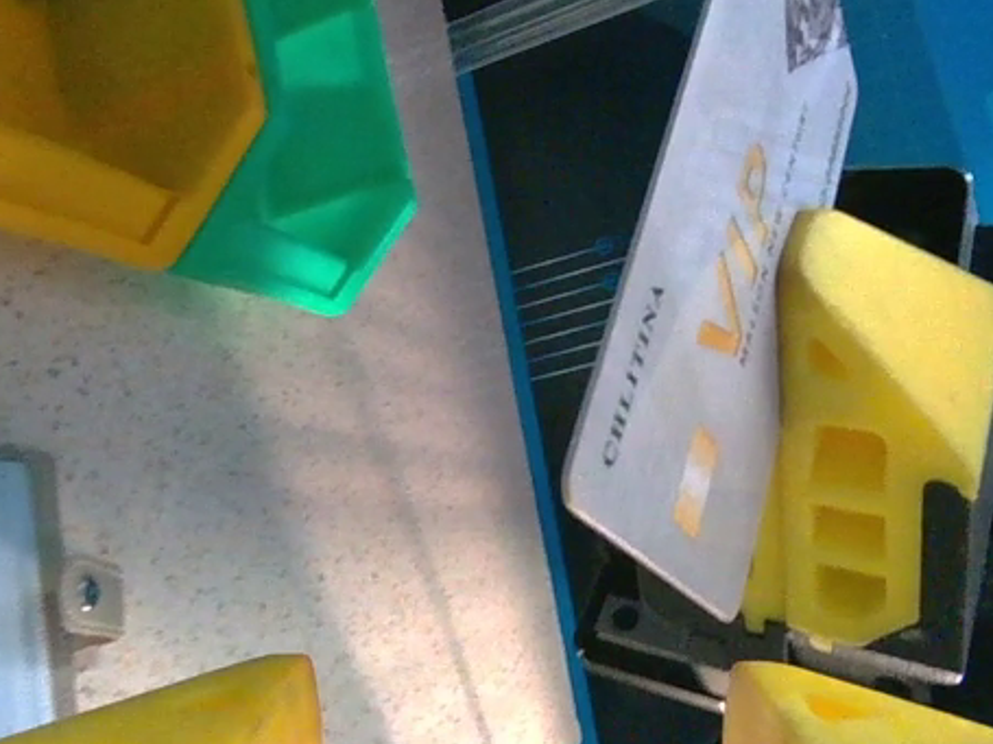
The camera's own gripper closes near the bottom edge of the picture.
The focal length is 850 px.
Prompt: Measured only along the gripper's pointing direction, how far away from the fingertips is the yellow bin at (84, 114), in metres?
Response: That'd be 0.247m.

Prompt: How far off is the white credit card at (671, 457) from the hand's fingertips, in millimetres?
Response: Around 32mm to the white credit card at (671, 457).

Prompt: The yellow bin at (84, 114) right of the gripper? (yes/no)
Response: No.

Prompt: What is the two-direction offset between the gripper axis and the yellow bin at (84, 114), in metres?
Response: You'd move 0.159m to the left and 0.025m up.

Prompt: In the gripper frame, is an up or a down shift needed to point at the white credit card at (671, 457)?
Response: The gripper should go up.

